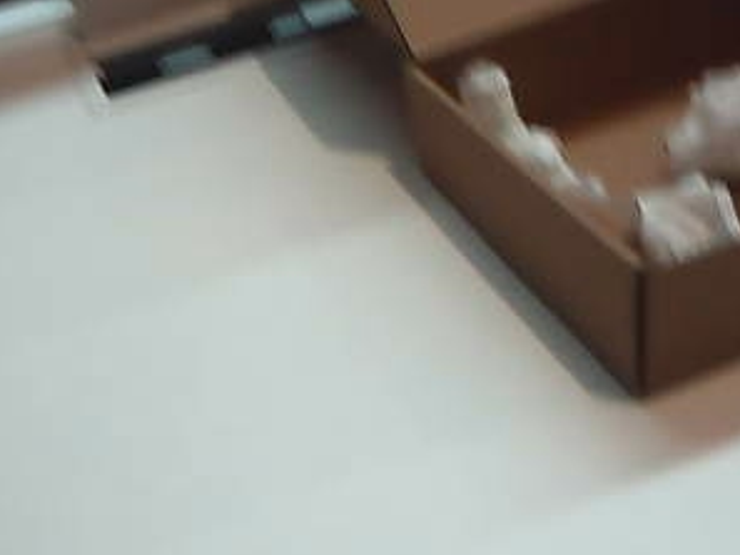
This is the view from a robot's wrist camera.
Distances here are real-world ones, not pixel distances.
The straight-line distance between pixel (232, 88) and pixel (387, 260) is 7.8 inches.
When pixel (429, 357) and pixel (232, 88) are compared by distance to the camera, the closer is pixel (429, 357).
Pixel (444, 267) sits 20.1 inches from the camera.
The vector from pixel (444, 267) to pixel (429, 357) has a length of 2.3 inches.
The distance between the lens and pixel (531, 389) is 17.6 inches.
Out of pixel (78, 272) and pixel (673, 503), closest to the camera is pixel (673, 503).
From the viewpoint of this photo, pixel (387, 260) is 20.4 inches away.
